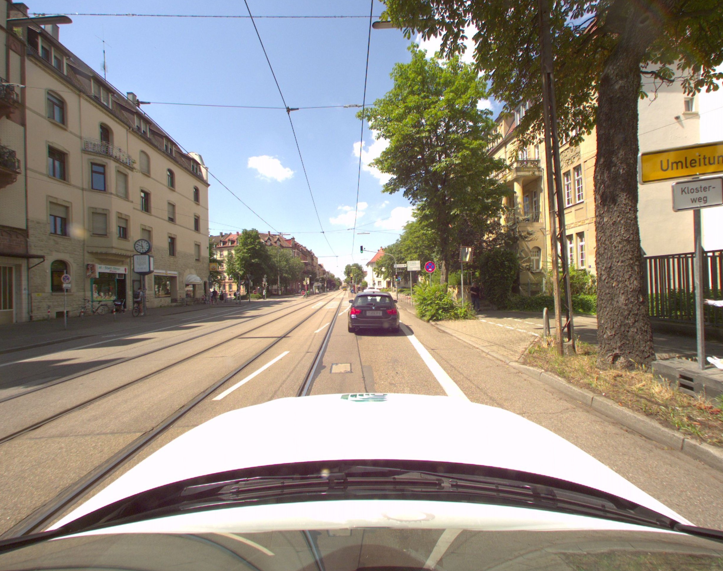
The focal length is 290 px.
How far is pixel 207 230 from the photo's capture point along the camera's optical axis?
37.1m

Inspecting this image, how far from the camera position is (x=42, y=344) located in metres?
10.1

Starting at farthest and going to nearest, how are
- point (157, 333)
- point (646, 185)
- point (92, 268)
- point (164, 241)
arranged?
point (164, 241), point (92, 268), point (157, 333), point (646, 185)

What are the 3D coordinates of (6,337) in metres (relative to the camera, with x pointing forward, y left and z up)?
(11.25, 13.95, -2.00)

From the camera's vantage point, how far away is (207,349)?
7.82 meters

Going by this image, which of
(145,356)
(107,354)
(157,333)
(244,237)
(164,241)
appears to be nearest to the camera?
(145,356)

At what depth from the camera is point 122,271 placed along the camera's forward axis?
73.6ft

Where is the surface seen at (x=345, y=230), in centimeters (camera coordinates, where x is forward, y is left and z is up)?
(2066, 116, 391)

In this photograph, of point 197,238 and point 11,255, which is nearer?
point 11,255

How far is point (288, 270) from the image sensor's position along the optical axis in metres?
73.3

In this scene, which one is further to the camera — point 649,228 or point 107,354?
point 649,228

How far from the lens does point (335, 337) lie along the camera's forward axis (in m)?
9.03

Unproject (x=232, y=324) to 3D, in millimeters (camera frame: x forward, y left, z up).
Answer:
(13424, 6053, -1799)

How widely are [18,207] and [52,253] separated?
2882mm

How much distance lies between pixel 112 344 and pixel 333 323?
7524 mm

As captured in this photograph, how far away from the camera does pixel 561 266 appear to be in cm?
559

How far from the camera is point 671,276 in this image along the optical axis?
735cm

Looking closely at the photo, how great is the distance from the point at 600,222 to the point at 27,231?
82.8 feet

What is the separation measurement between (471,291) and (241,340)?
12.2 m

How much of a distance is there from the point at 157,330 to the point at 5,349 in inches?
172

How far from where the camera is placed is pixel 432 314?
523 inches

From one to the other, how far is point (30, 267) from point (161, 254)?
11793 millimetres

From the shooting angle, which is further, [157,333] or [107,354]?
[157,333]
